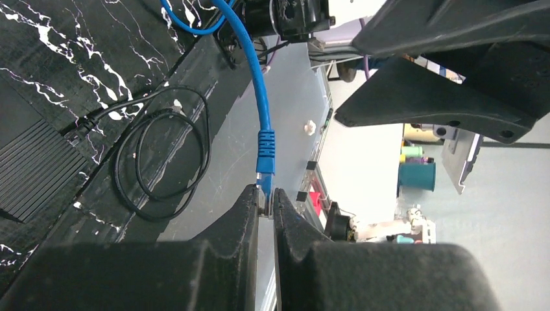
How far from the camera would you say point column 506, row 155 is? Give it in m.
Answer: 2.56 metres
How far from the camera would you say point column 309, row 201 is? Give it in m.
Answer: 0.84 metres
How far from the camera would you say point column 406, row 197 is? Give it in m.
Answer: 2.60 metres
